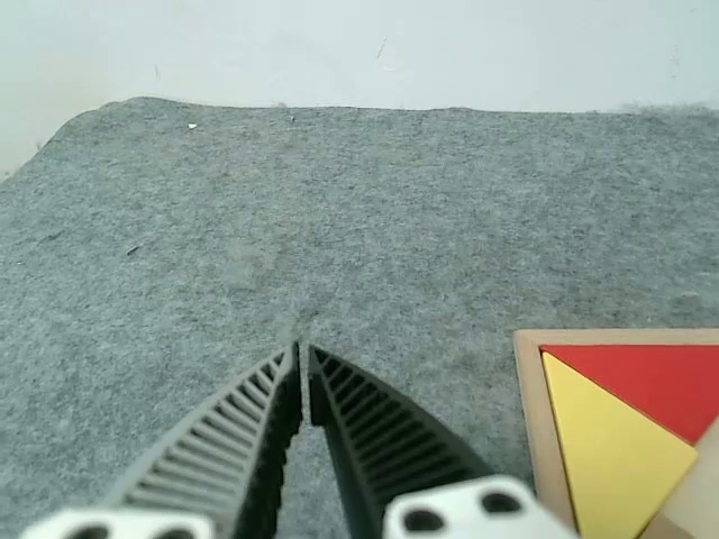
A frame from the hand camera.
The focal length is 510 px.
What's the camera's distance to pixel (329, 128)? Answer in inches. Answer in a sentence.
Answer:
In camera coordinates, pixel (329, 128) has a depth of 17.5 in.
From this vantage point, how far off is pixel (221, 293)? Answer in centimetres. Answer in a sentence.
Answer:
The camera sees pixel (221, 293) at a depth of 30.4 cm.
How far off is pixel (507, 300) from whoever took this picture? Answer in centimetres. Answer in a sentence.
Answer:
Relative to the camera, pixel (507, 300) sits at a depth of 27.4 cm.
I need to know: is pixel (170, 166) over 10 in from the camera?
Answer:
Yes
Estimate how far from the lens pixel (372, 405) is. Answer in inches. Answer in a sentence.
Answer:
Measured from the camera, pixel (372, 405) is 4.0 in away.
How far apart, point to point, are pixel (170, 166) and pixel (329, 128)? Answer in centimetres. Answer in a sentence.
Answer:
Taking depth into account, pixel (170, 166) and pixel (329, 128) are 14.0 cm apart.
